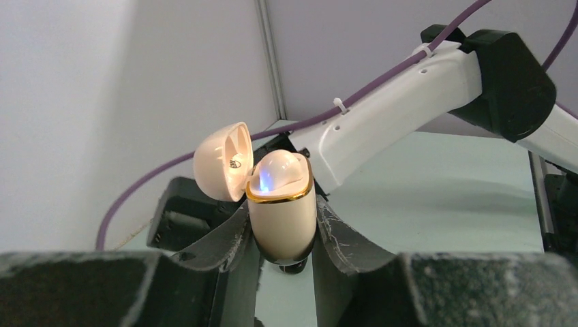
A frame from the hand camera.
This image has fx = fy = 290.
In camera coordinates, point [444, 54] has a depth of 27.0cm.
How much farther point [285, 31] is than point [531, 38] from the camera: 28.0cm.
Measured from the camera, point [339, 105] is 28.3cm away.
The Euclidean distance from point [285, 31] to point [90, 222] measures 73.3cm.
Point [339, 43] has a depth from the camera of 85.1cm.
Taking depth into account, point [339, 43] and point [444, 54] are 63.2cm apart.
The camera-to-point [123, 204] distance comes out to 62.1cm.
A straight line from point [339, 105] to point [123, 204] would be 54.5cm long.
